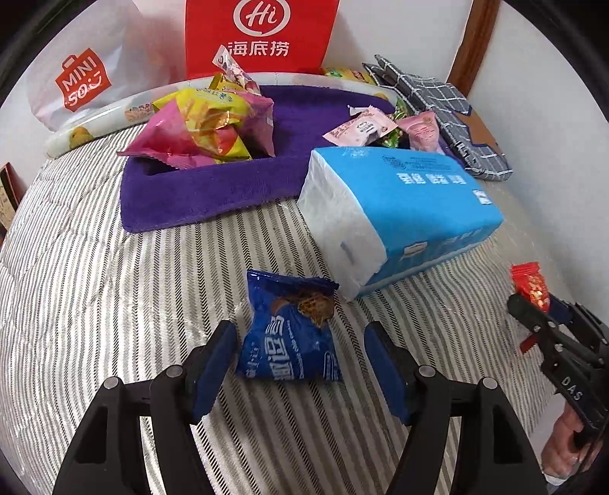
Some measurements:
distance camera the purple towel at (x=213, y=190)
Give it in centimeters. 14.6 centimeters
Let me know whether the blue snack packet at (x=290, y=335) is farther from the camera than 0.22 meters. no
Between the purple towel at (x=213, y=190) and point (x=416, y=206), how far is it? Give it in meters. 0.128 meters
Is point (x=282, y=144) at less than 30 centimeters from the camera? yes
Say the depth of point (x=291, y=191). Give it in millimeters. 170 millimeters
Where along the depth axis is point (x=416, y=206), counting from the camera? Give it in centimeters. 11.5 centimeters
